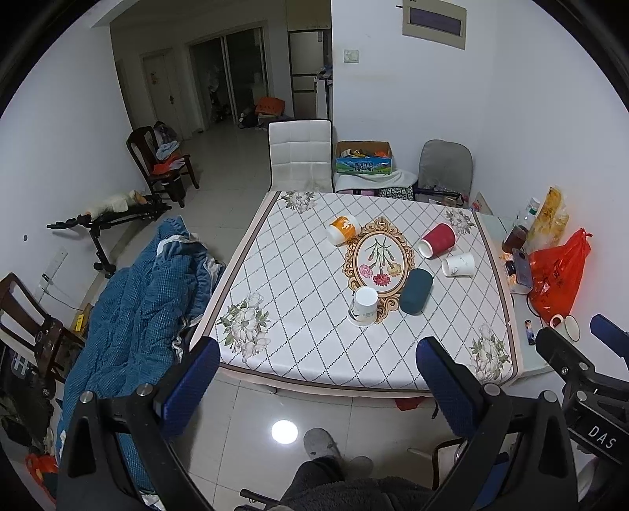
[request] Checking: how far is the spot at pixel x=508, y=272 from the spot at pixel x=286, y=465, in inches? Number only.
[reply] 47.5
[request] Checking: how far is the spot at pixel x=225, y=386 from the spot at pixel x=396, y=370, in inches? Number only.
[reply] 38.4
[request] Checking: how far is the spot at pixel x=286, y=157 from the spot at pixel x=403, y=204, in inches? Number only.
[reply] 34.8
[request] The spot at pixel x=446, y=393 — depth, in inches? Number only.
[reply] 3.0
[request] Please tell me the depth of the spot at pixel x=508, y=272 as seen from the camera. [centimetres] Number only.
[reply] 59.1
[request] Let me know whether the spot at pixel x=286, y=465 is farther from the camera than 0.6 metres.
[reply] yes
